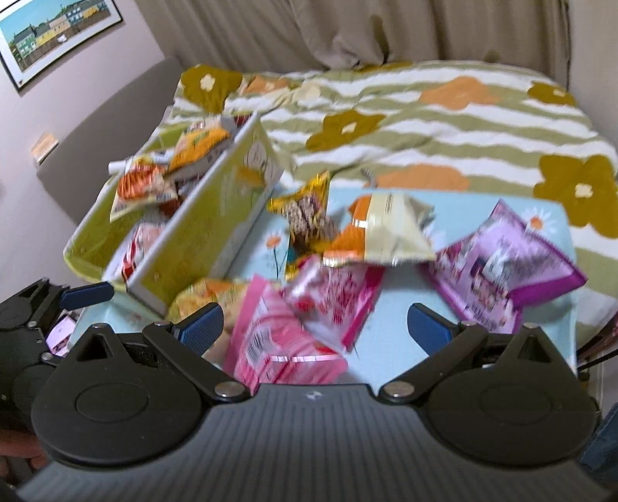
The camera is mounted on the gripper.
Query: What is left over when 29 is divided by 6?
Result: Dividing 29 by 6 leaves a remainder of 5.
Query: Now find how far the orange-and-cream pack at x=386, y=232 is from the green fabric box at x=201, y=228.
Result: The direct distance between the green fabric box at x=201, y=228 and the orange-and-cream pack at x=386, y=232 works out to 19.5 cm.
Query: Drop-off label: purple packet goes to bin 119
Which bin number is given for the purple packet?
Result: Bin 119
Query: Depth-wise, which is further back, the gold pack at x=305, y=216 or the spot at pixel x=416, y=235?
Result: Measured from the camera, the farther of the gold pack at x=305, y=216 and the spot at pixel x=416, y=235 is the gold pack at x=305, y=216.
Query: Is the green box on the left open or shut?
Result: Open, with packets inside
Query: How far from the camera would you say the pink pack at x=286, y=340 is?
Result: The pink pack at x=286, y=340 lies at roughly 20.9 cm from the camera.
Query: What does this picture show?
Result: It shows a black gripper with blue pads in front of colourful snack packets on a light blue surface, with a green box and a bed behind them.
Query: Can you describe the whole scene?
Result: Pink, purple, gold and orange packets are spread over a light blue surface, next to a tilted green box holding more packets. Behind them is a bed with a striped, flowered cover, and a framed picture hangs on the wall at the left. Parts of a black gripper fill the front of the view.
